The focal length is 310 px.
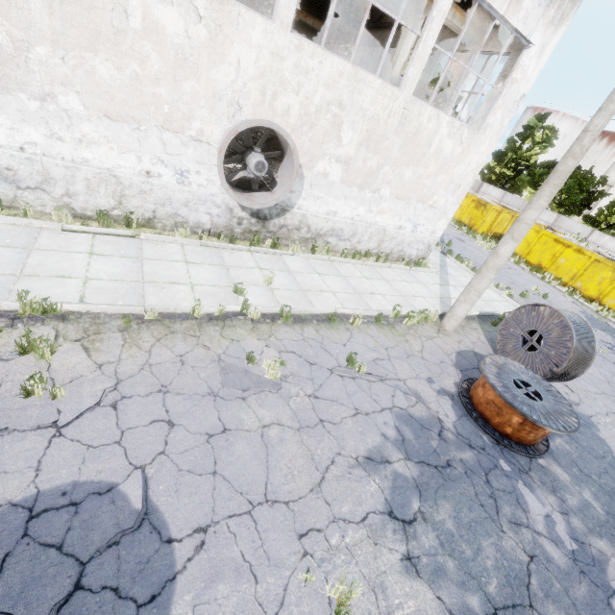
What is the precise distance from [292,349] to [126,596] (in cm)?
428

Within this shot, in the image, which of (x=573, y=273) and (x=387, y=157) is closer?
(x=387, y=157)

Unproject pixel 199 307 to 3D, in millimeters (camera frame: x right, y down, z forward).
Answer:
(-2243, -10, 6379)

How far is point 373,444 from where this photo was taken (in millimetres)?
5215

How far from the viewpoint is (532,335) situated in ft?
29.1

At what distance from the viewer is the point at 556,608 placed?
4.06 meters

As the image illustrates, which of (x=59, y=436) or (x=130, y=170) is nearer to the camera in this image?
(x=59, y=436)

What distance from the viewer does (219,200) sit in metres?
8.91

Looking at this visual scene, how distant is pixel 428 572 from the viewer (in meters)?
3.90

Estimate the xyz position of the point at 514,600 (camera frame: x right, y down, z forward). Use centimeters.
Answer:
(268, 378, 398)

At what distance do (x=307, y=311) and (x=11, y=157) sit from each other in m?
7.29

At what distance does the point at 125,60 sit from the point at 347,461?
8878 millimetres

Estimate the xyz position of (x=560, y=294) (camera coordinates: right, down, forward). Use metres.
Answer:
(15.61, -0.80, 18.95)

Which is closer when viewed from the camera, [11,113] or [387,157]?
[11,113]

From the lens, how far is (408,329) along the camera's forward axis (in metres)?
8.91

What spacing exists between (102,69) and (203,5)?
97.2 inches

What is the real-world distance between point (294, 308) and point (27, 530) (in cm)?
554

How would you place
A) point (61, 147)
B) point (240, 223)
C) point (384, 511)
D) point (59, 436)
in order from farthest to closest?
point (240, 223), point (61, 147), point (384, 511), point (59, 436)

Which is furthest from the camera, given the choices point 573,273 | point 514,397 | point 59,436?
point 573,273

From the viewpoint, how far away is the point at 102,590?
2861 mm

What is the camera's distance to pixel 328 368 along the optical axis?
20.9 feet

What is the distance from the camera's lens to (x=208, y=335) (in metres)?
5.89

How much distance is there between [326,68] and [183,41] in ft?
11.3
